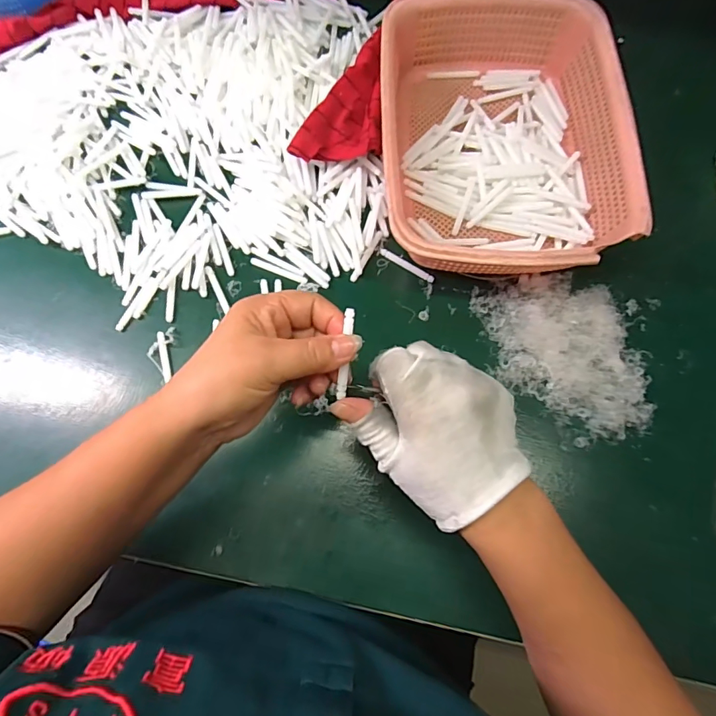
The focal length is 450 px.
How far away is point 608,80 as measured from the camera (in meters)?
0.408

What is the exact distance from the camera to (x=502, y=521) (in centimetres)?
27.5

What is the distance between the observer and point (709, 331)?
0.412 meters

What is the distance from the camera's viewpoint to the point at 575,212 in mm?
430

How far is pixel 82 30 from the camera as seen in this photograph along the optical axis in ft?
1.653

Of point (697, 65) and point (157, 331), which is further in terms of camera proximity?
point (697, 65)

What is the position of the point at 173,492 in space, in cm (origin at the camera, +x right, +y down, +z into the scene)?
(-12.3, 9.0, 30.2)

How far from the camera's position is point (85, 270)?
1.439ft

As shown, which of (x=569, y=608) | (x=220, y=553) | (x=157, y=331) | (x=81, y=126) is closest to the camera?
(x=569, y=608)

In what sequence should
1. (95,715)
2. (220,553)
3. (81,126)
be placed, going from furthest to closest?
(81,126) → (220,553) → (95,715)

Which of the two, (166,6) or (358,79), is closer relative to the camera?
(358,79)

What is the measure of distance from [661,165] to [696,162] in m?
0.035

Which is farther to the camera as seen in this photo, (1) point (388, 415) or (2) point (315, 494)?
(2) point (315, 494)

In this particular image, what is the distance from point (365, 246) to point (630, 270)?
0.258m

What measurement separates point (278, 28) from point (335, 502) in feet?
1.674

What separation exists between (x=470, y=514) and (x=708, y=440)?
26.5cm

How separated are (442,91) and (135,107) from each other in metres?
0.334

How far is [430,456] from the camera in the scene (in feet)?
0.889

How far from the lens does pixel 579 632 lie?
0.900 feet

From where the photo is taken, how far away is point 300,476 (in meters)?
0.384

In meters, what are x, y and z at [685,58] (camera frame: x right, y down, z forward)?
(0.381, -0.348, 0.518)

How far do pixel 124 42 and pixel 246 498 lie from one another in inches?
20.32

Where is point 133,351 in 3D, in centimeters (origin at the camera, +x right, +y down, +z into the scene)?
(-20.6, -0.6, 41.4)
